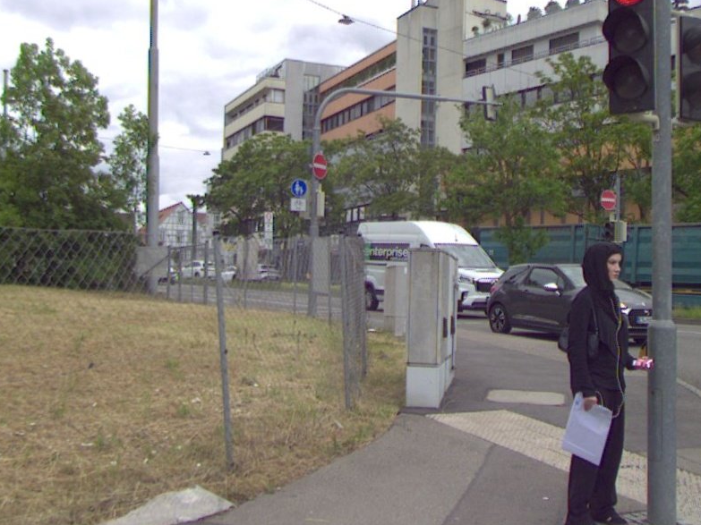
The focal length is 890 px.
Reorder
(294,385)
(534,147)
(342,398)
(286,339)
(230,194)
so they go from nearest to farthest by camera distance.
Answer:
(342,398), (294,385), (286,339), (534,147), (230,194)

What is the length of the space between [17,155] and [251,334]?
1590 cm

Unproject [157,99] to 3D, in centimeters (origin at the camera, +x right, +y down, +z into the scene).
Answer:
(-592, -477, 2677)

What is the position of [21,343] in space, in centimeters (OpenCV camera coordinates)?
(-338, 81, 894)

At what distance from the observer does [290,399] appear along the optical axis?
7.57 meters

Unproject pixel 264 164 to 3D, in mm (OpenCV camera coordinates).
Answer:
(-7352, -7928, 74253)

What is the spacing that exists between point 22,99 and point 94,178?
387 cm

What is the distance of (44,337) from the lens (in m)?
9.65

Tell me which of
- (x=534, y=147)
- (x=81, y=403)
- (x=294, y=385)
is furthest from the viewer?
(x=534, y=147)

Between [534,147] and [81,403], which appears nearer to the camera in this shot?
[81,403]

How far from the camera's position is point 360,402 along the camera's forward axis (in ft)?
25.7

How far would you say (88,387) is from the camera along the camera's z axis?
7.56 meters

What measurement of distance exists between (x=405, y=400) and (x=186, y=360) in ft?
7.95

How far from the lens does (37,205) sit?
23861mm

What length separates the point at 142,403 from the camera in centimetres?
706

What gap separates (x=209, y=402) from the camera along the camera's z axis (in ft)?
24.0

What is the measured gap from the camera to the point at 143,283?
26597 mm

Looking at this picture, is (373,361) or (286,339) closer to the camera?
(373,361)

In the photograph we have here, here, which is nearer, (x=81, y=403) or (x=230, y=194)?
(x=81, y=403)

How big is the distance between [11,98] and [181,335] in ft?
57.5

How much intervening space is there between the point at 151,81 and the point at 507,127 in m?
12.6

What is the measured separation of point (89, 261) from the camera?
79.3ft

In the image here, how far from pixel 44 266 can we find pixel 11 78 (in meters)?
6.54
